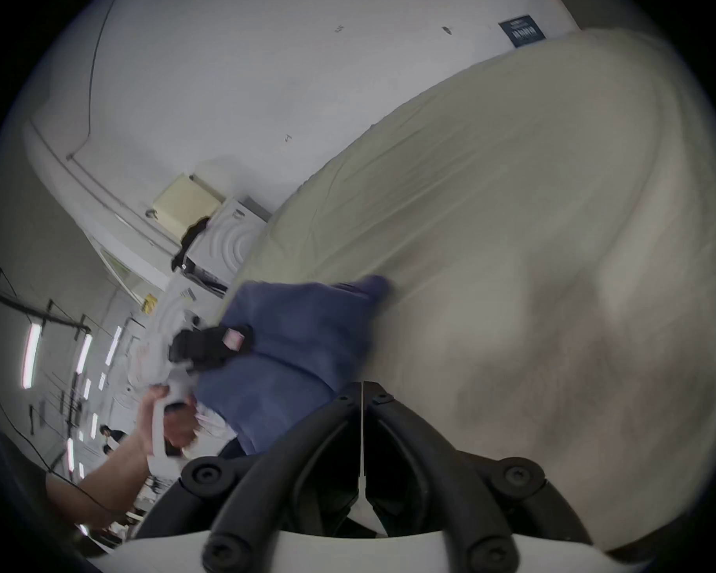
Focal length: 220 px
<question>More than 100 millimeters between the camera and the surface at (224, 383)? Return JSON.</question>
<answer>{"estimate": true}</answer>
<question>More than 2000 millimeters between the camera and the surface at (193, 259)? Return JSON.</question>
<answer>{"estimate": false}</answer>
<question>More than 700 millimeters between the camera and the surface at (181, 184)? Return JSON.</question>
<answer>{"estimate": true}</answer>
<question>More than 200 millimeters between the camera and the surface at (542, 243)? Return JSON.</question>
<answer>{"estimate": false}</answer>
